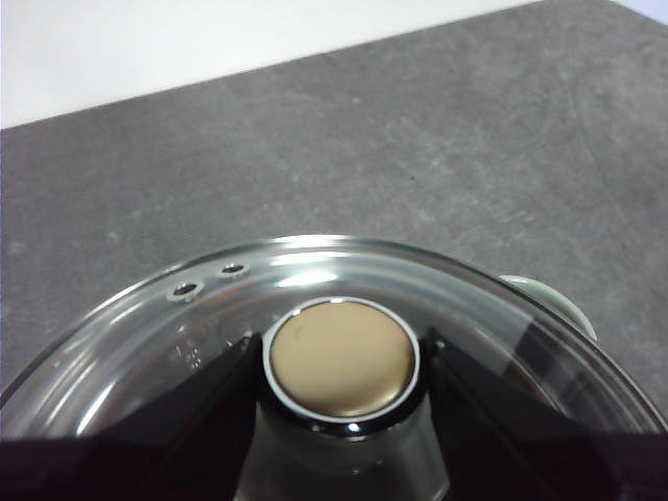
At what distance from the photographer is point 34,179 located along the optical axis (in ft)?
1.57

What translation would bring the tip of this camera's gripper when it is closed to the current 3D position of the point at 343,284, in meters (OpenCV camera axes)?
(0.001, -0.011, 0.090)

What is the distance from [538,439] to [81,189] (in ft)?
1.63

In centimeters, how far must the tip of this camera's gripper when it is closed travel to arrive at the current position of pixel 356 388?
2.7

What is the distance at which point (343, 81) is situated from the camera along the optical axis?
622mm

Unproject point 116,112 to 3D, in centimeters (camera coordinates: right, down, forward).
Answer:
(-26.6, -16.5, 56.2)

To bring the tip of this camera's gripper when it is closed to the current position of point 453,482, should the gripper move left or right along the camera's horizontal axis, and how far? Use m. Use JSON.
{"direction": "right", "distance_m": 0.024}

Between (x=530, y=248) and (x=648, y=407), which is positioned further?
(x=530, y=248)

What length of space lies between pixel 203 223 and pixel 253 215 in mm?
47

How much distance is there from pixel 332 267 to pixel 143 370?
0.09 m

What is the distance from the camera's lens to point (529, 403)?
9.0 centimetres

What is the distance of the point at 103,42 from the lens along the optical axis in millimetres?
518

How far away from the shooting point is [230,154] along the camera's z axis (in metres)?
0.51

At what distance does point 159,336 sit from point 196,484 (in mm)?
116

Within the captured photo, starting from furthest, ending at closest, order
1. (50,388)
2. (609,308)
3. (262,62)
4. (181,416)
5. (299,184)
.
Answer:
1. (262,62)
2. (299,184)
3. (609,308)
4. (50,388)
5. (181,416)

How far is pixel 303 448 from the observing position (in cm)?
10.8

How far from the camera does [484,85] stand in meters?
0.63

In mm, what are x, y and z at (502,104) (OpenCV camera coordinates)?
(201, -184, 597)

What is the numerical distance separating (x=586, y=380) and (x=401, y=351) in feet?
0.35

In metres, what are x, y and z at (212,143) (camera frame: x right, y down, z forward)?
(-0.143, -0.120, 0.525)

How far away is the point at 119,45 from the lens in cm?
52.7

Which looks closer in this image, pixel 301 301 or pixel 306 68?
pixel 301 301

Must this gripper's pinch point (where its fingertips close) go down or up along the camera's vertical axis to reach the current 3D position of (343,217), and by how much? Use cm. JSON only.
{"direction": "up", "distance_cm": 6.0}

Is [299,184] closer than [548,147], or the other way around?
[299,184]

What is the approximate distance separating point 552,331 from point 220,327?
5.51 inches

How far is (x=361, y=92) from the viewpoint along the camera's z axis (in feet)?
1.99

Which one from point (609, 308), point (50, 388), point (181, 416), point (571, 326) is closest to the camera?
point (181, 416)
